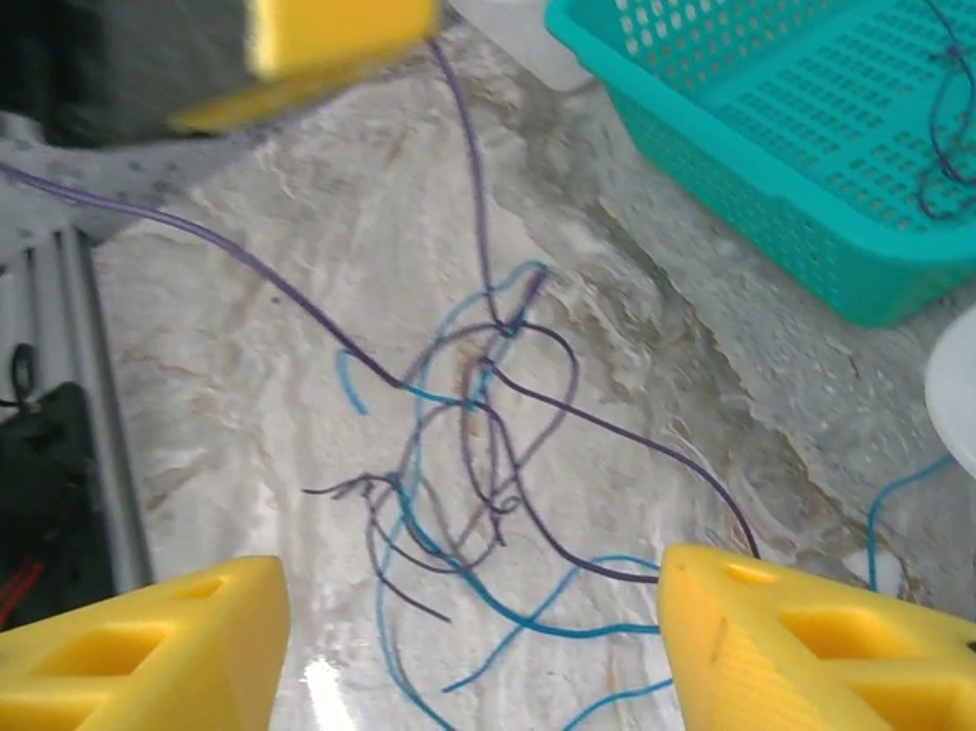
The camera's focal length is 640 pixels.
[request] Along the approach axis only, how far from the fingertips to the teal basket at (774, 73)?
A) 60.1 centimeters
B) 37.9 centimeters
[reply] B)
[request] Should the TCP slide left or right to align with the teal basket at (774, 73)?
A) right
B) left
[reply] A)
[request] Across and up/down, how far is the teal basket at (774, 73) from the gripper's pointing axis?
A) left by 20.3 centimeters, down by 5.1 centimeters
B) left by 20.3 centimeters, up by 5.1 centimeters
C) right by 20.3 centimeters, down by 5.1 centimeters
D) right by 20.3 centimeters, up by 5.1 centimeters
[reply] D)
